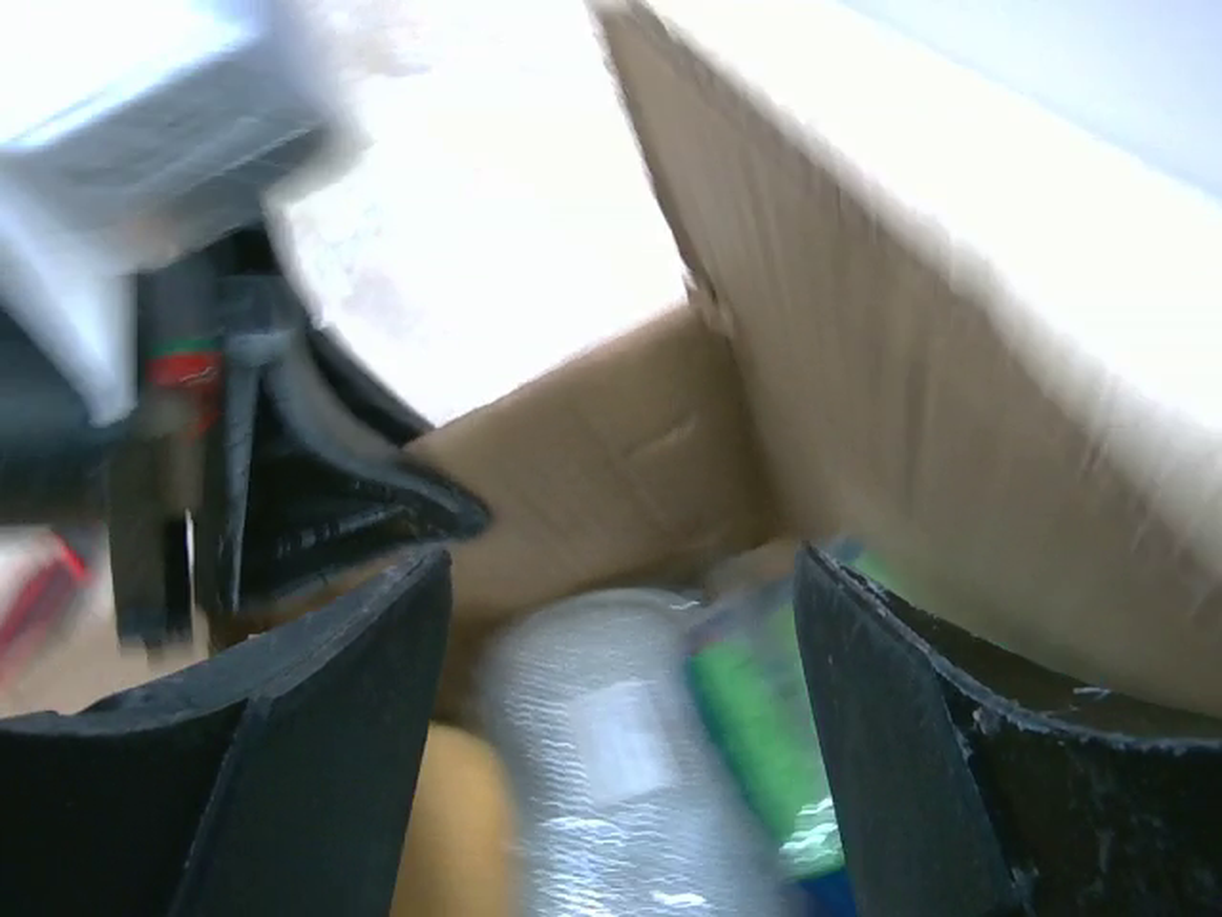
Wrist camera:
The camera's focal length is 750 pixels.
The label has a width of 31mm.
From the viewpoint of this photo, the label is 271mm away.
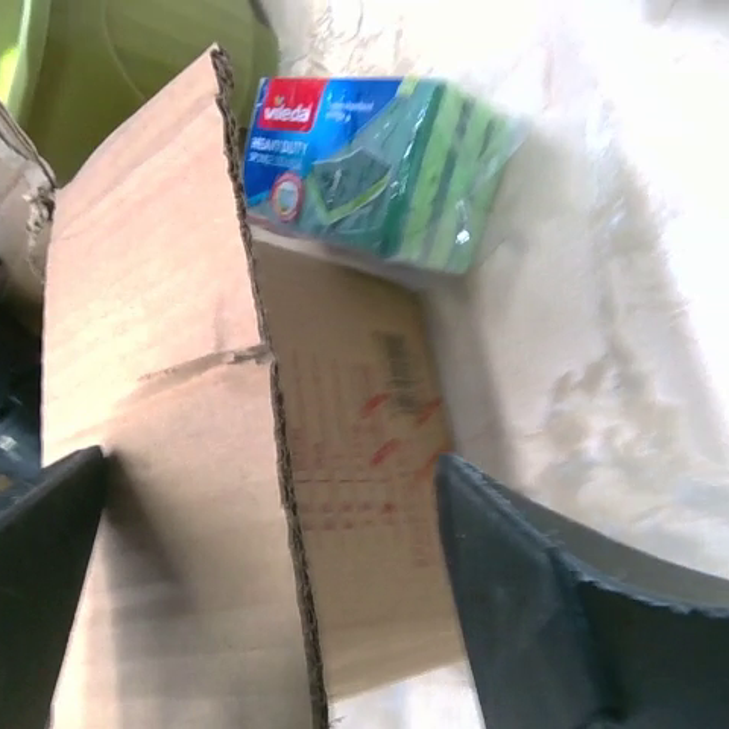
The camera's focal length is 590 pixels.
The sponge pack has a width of 73mm.
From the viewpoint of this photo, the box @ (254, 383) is 123mm away.
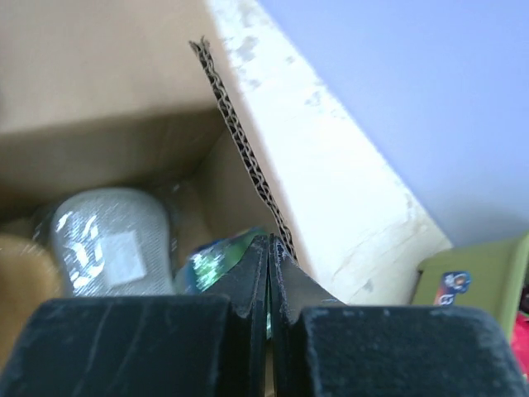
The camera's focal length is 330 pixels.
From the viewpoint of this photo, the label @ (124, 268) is 268mm away.
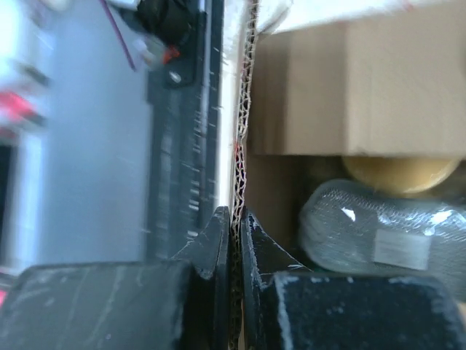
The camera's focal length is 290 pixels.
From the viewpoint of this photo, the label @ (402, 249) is 250mm away.
